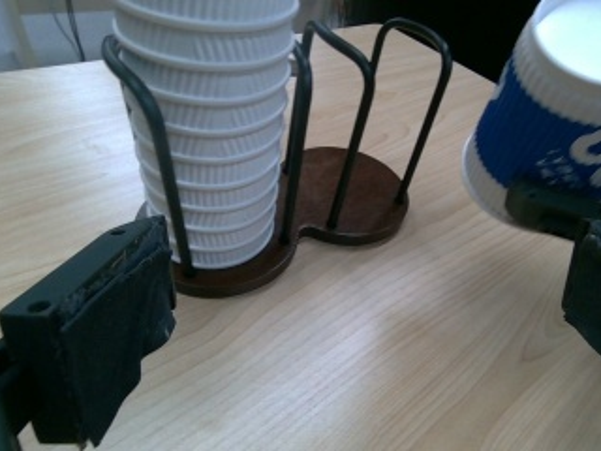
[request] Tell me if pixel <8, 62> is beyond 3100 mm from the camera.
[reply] no
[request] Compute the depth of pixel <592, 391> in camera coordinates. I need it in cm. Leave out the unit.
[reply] 22.9
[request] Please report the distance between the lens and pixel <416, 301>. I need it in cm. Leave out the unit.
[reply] 26.2
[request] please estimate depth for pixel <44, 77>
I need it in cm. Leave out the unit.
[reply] 40.1
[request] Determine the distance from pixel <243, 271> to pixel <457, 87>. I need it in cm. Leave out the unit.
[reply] 41.3
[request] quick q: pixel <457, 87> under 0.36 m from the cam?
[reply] no
